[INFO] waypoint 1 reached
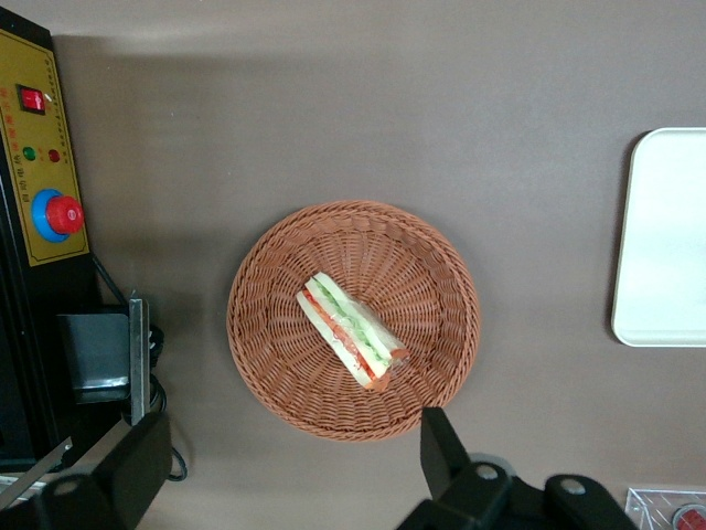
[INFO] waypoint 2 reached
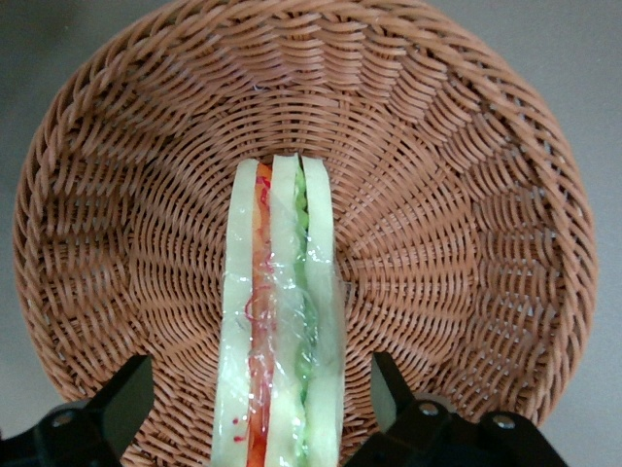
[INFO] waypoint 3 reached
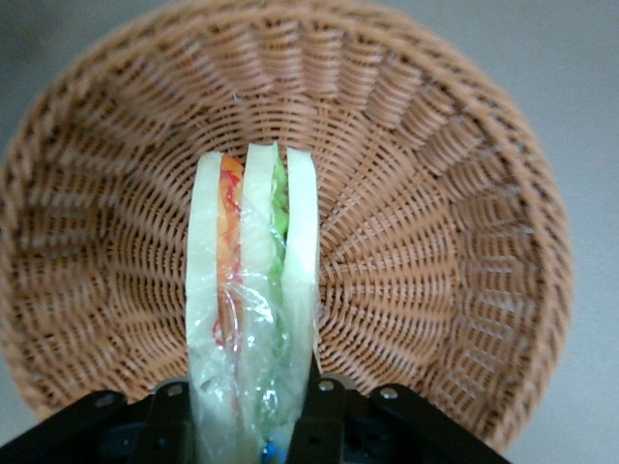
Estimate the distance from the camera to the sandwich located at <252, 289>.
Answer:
It's roughly 12 cm from the lens.
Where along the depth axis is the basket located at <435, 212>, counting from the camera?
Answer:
Close to 21 cm.
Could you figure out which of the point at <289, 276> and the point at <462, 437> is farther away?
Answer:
Probably the point at <289, 276>.
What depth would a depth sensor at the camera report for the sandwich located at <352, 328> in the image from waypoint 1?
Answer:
The depth is 45 cm.
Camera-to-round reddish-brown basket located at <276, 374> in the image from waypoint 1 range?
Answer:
It's 54 cm away.
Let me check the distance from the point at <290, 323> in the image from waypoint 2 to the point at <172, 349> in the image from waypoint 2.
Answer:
~14 cm
